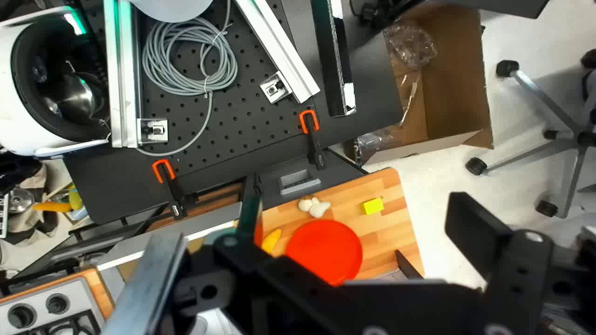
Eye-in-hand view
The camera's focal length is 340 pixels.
How far away does the spot at pixel (555, 229) sit from the point where this was shot (centimeters)? A rough figure will do.

About 150 cm.

Which object has the greater depth, the spot at pixel (229, 57) or the spot at pixel (450, 180)?

The spot at pixel (450, 180).

How far is the spot at pixel (78, 185) from the spot at pixel (104, 56) (centimeters)? A rough figure will do.

About 22 cm.

Which of these two is further from the camera: the spot at pixel (78, 185), the spot at pixel (416, 187)?

The spot at pixel (416, 187).

